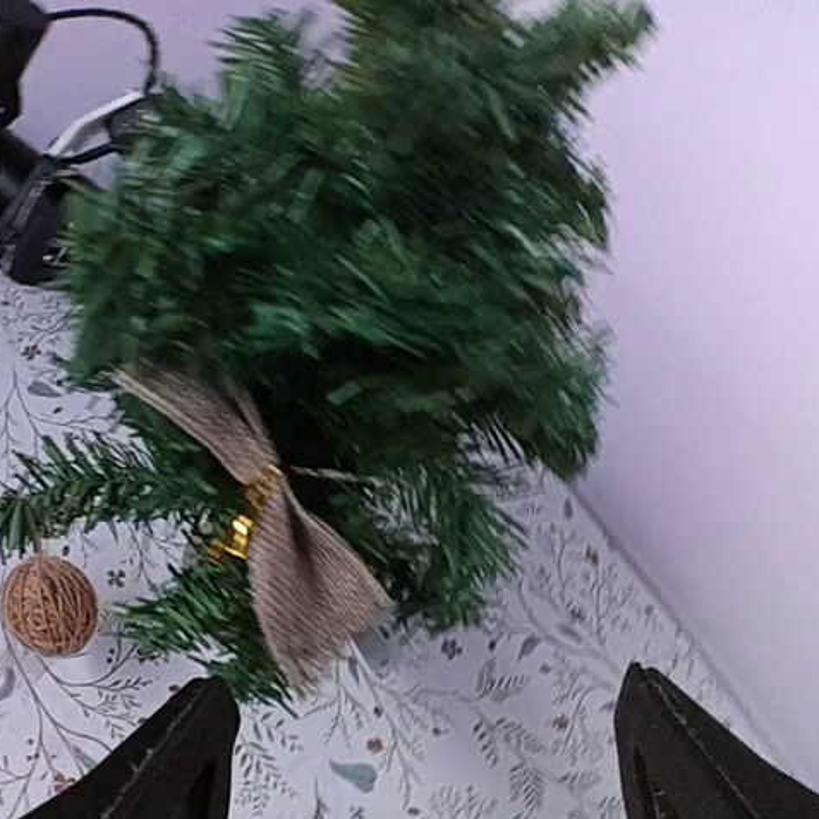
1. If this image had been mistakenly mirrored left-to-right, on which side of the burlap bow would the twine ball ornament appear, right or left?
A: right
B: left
A
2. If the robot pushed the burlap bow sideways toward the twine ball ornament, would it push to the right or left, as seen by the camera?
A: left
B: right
A
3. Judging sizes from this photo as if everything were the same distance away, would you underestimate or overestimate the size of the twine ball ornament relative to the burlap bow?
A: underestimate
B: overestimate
A
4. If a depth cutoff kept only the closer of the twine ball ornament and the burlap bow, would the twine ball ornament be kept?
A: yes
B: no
B
